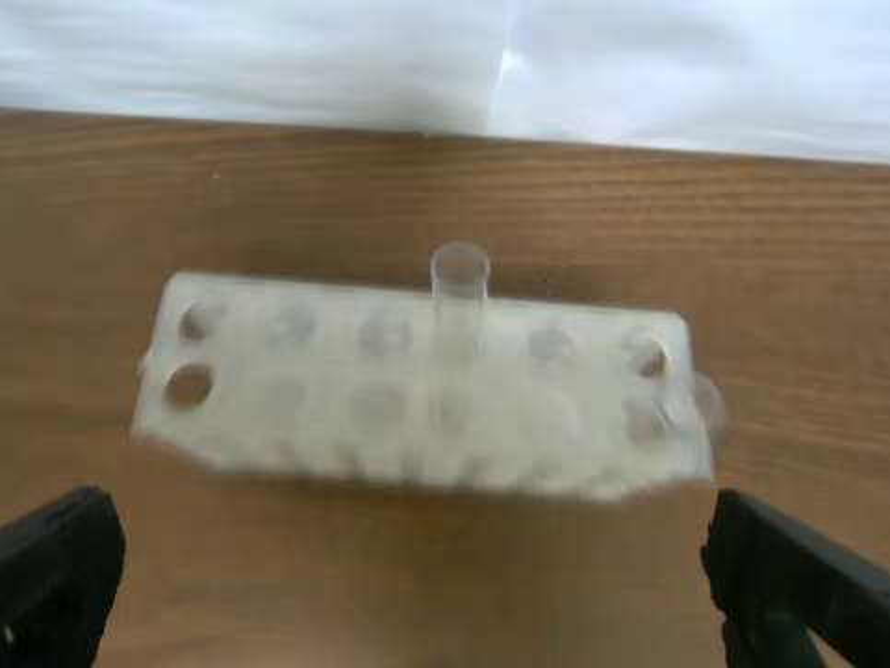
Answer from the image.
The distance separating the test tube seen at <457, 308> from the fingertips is 115 mm.
